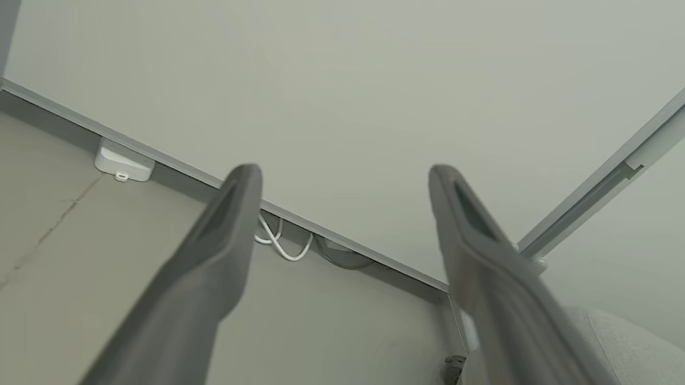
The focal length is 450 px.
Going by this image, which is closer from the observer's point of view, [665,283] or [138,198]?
[138,198]

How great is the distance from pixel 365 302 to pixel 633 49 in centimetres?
64.9

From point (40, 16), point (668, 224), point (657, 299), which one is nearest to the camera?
point (40, 16)

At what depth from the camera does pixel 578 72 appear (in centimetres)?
67.5

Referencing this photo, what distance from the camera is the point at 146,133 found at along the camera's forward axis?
0.757 m

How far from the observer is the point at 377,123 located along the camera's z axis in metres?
0.736

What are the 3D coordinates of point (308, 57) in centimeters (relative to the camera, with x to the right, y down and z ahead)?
(-5.2, -20.6, 67.1)

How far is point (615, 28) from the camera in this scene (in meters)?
0.632

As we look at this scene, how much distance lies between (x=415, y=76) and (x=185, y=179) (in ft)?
1.594

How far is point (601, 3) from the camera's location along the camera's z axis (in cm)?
61.1

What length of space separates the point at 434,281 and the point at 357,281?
16.3cm

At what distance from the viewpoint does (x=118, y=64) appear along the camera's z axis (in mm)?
684

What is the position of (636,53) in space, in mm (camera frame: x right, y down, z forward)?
(459, -214, 654)

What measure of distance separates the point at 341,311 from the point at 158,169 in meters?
0.435

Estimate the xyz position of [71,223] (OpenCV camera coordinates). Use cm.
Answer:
(-40.2, 4.6, 68.5)

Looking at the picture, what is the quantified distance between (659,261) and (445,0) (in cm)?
72.4

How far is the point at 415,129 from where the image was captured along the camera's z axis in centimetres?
74.1

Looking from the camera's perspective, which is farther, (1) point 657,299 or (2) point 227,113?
(1) point 657,299

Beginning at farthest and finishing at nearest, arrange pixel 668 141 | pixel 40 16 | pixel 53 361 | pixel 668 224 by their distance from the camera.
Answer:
pixel 668 224 → pixel 668 141 → pixel 40 16 → pixel 53 361

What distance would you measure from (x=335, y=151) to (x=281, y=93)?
0.450 ft

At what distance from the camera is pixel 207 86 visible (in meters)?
0.703

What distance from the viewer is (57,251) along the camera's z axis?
64.6cm
